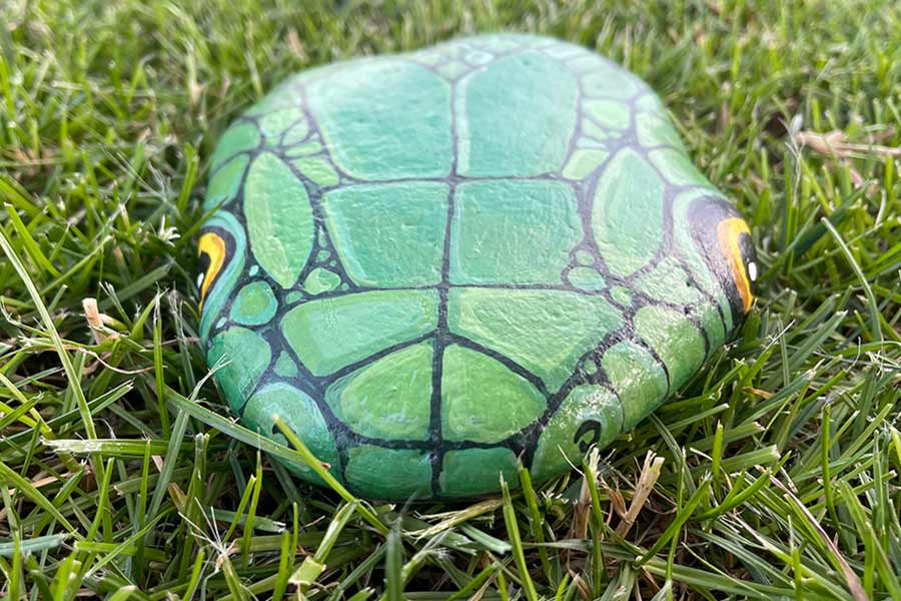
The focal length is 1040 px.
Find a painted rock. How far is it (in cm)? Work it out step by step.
Location: (463, 263)
Edge pixels: (202, 287), (747, 235)
Span in pixels = √((747 - 202)² + (287 - 235)²) = 547 px
Physical span ≈ 10.5 cm
Depth = focal length × physical span / span in pixels = 1040 × 10.5 / 547 = 20.0 cm
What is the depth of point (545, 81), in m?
0.238
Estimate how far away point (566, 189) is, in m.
0.210
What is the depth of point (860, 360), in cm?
21.4
